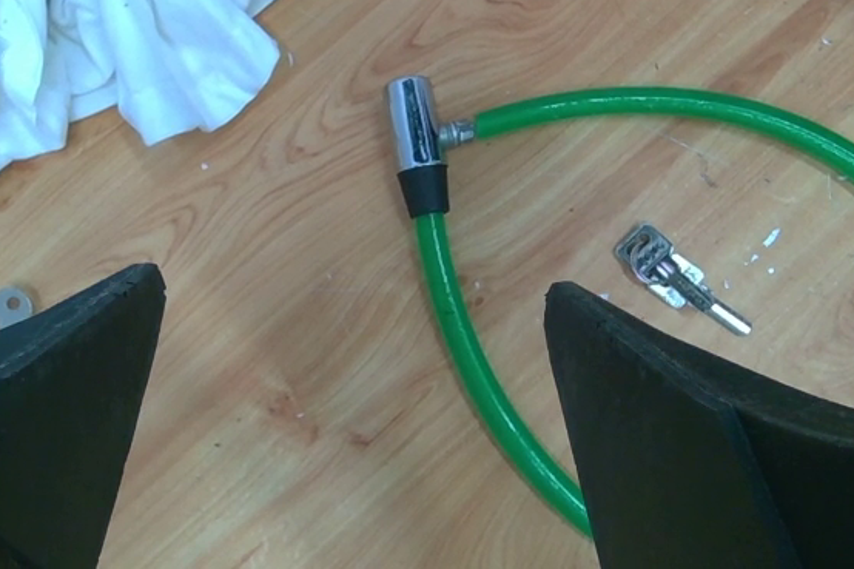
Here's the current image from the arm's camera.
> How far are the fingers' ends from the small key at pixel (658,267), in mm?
168
